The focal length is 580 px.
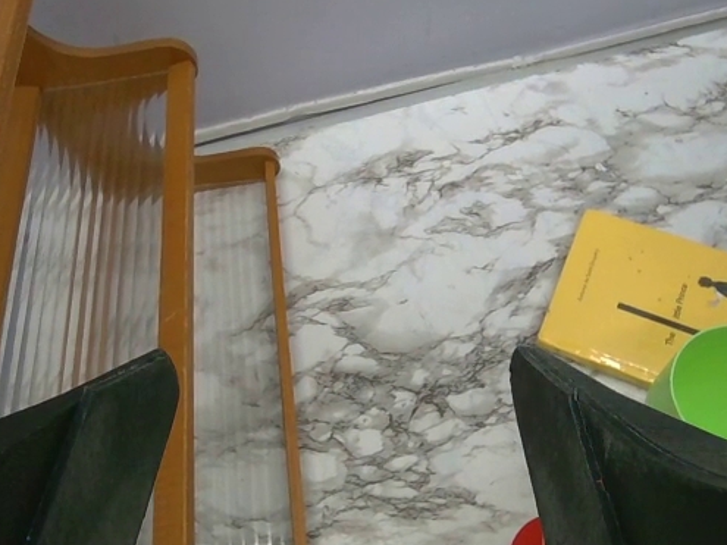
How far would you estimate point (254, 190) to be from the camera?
1.952ft

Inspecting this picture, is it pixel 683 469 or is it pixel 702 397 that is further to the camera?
pixel 702 397

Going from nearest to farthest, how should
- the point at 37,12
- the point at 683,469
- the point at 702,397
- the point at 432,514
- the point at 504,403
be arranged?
the point at 683,469, the point at 702,397, the point at 432,514, the point at 504,403, the point at 37,12

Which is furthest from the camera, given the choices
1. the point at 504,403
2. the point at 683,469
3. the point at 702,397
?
the point at 504,403

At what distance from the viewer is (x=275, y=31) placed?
575mm

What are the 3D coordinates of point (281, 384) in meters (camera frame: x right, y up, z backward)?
(-0.066, -0.091, -0.466)

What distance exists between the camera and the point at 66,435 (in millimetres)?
95

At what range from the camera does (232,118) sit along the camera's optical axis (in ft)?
2.13

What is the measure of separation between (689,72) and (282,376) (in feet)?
1.81

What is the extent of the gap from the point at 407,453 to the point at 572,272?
21.3 cm

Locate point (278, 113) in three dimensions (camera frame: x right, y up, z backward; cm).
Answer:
(-9.5, 17.7, -64.9)

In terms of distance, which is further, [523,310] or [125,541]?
[523,310]

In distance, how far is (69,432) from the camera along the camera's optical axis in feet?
0.31

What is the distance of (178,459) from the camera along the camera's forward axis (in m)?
0.30

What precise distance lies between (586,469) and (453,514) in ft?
1.18

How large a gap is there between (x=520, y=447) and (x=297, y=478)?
175 mm

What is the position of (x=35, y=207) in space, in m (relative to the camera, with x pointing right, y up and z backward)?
(-0.299, 0.059, -0.529)

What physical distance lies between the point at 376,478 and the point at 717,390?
0.25 metres

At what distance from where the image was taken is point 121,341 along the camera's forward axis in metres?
0.52

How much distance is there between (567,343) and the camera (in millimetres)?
473

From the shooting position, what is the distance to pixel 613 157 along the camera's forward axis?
1.914ft

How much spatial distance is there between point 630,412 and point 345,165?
1.741 ft

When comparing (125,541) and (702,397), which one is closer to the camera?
(125,541)
